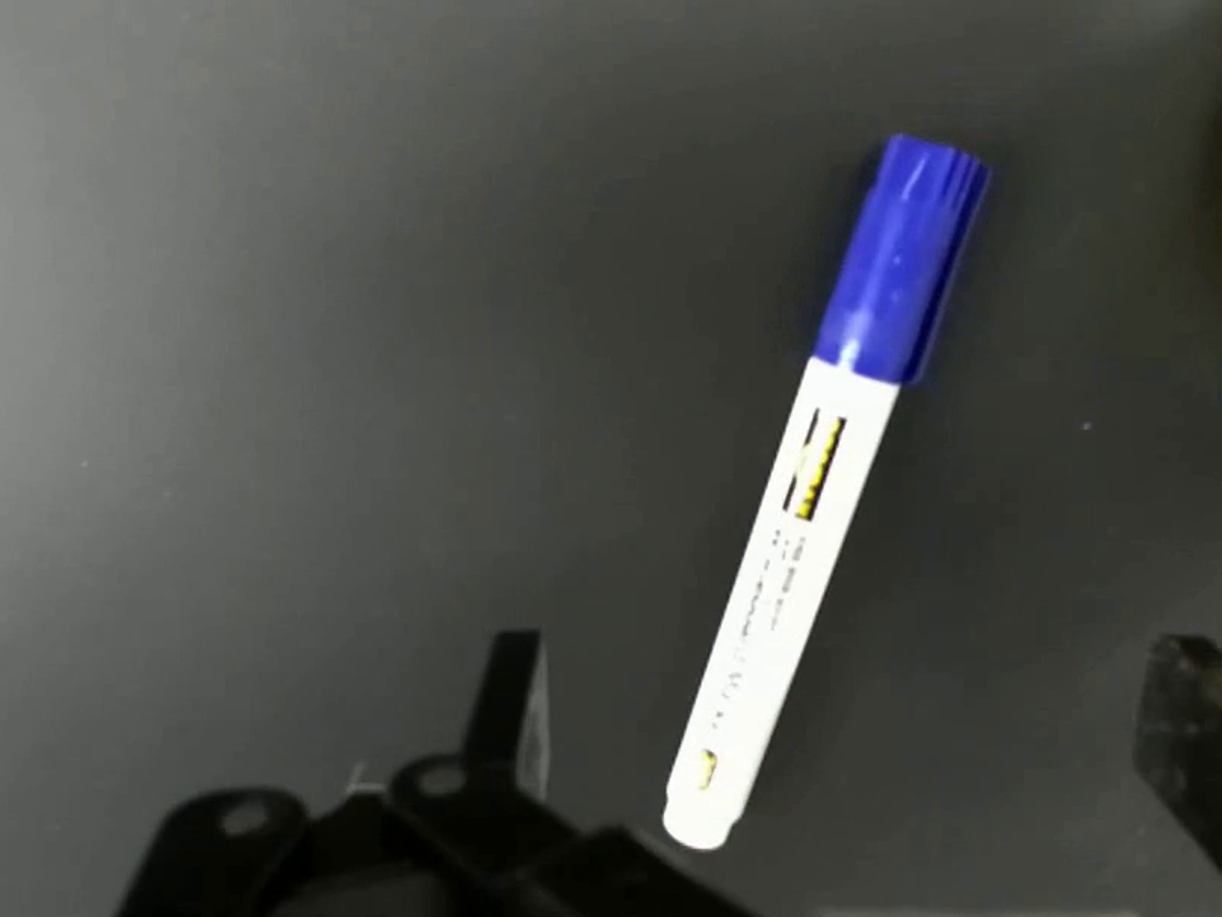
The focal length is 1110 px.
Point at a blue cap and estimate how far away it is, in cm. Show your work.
Pixel: (929, 188)
Edge pixels: (863, 374), (940, 146)
Size in the image = √((940 − 863)² + (374 − 146)²) = 241 px
Physical size ≈ 3.6 cm
Depth = focal length × physical size / size in the image = 1110 × 3.6 / 241 = 16.6 cm
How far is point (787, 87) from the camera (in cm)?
18.0
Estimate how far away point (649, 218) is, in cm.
18.6
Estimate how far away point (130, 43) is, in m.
0.17
